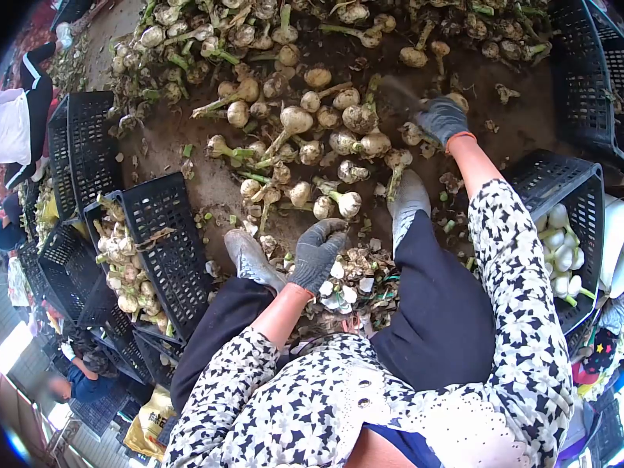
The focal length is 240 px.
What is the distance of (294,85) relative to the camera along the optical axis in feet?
1.455

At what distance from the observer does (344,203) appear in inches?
19.58

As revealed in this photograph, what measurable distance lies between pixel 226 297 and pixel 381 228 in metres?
0.401

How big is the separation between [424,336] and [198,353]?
0.413m

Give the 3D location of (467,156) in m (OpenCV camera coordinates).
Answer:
(0.217, -0.112, 0.275)

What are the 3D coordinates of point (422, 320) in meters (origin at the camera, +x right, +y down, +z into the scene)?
(0.107, 0.085, 0.207)

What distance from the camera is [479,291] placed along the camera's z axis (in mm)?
207

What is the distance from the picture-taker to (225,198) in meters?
0.615

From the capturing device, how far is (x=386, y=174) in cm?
49.5

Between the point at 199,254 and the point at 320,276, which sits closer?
the point at 320,276

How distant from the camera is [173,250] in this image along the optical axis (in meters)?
0.585

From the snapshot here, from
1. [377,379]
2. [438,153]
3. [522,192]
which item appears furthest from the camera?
[438,153]

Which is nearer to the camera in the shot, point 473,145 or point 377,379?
point 377,379

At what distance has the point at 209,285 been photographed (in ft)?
2.325

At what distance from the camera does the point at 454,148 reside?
29.6 cm

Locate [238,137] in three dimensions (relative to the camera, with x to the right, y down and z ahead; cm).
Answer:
(-18.5, -23.8, 54.3)

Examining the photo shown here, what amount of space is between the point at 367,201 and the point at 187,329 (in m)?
0.599

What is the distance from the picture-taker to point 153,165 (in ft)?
2.112

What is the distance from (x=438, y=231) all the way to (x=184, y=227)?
0.696 m

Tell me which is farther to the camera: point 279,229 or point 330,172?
point 279,229

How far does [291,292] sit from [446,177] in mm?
425

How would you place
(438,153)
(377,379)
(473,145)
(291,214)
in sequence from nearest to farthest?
(377,379)
(473,145)
(438,153)
(291,214)

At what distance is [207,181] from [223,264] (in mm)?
262
